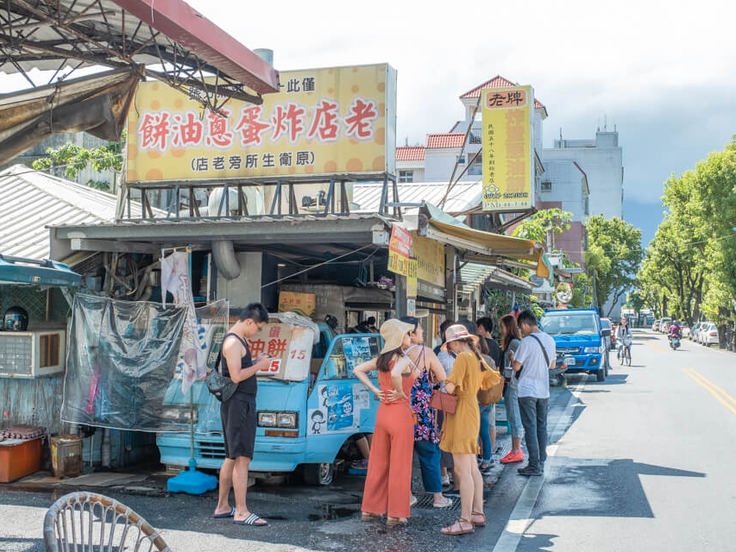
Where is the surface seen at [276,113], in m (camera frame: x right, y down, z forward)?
(-1.36, -2.42, 10.77)

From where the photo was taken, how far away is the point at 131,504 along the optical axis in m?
7.35

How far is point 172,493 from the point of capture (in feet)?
25.7

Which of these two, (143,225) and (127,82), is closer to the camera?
(127,82)

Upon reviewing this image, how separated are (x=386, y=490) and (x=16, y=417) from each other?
5.32 metres

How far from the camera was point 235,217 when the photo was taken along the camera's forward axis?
9194 mm

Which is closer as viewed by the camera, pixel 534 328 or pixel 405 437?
pixel 405 437

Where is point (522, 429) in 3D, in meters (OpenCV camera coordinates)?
(2.77, 2.74, 12.98)

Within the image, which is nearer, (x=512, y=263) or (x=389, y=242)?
(x=389, y=242)

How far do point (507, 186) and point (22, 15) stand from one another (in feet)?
33.9

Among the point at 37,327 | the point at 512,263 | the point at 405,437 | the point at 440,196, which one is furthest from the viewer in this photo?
the point at 440,196

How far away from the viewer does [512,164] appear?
1449cm

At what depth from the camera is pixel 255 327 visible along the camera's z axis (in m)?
6.95

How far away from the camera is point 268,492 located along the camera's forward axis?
26.2 ft

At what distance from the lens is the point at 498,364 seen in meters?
9.64

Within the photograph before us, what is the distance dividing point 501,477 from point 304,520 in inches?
121

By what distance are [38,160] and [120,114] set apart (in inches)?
735

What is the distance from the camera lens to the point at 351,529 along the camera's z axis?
21.5 ft

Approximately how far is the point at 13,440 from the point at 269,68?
17.6ft

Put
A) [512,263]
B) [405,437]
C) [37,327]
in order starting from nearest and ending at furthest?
[405,437], [37,327], [512,263]

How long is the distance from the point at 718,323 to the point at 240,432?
5148 cm

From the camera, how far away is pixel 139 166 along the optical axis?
11059 millimetres

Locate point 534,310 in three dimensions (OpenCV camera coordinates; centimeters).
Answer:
(578, 121, 2513)
